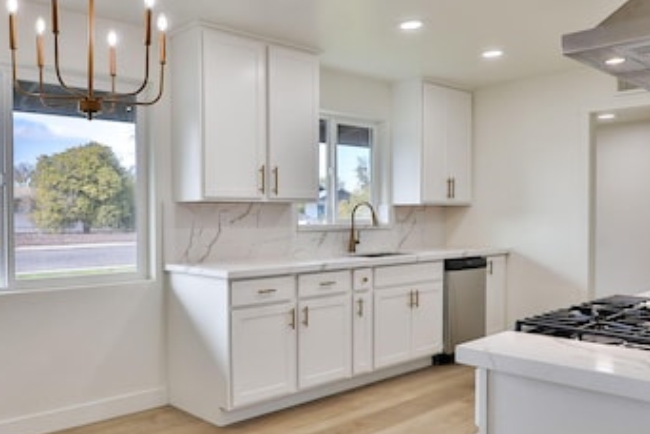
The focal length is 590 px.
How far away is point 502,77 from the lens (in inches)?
223

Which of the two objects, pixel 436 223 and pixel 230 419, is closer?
pixel 230 419

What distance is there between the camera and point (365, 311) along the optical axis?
14.3ft

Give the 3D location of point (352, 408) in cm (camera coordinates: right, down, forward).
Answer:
(16, 126, 397)

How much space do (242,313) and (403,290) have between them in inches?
64.3

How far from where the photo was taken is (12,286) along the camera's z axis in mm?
3126

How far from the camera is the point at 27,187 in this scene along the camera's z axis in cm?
322

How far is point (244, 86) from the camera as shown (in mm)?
3924

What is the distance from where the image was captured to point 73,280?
3.37m

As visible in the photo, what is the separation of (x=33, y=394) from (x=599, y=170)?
5.46m

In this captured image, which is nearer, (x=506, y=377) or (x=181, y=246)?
(x=506, y=377)

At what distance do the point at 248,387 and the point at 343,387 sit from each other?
0.97m

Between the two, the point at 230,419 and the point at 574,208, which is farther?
the point at 574,208

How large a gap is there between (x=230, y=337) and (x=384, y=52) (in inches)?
99.3

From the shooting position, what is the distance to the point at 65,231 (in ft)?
11.1

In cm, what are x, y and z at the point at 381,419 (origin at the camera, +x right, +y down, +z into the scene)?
(33, 126, 377)

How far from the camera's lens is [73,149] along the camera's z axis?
11.3ft

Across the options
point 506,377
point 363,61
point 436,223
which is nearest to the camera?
point 506,377

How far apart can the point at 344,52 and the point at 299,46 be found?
44 centimetres

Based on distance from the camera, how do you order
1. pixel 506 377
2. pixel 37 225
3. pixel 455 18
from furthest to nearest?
pixel 455 18 → pixel 37 225 → pixel 506 377

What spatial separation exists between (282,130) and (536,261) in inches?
111

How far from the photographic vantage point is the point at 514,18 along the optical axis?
157 inches

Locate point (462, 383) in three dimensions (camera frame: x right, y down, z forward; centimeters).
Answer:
(99, 125, 465)
